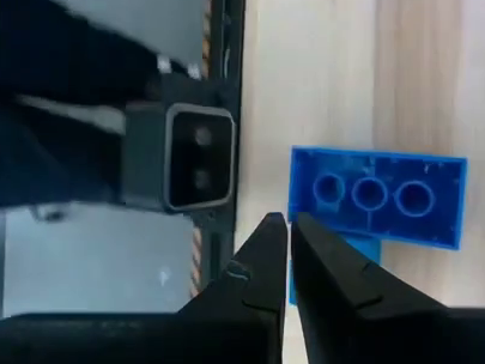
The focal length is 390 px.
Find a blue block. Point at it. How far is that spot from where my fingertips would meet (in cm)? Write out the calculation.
Where the fingertips would meet: pixel (296, 233), depth: about 10.9 cm
Blue block: pixel (377, 194), depth: about 15.9 cm
Forward = object depth - fingertip depth = 15.9 - 10.9 = 5.0 cm
Right of the fingertips: about 3.8 cm
Down from the fingertips: about -0.7 cm
Total distance = sqrt(forward^2 + right^2 + down^2) = sqrt(5.0^2 + 3.8^2 + (-0.7)^2) = 6.3 cm
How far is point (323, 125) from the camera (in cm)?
19.2
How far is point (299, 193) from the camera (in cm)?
17.2
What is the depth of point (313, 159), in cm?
17.1
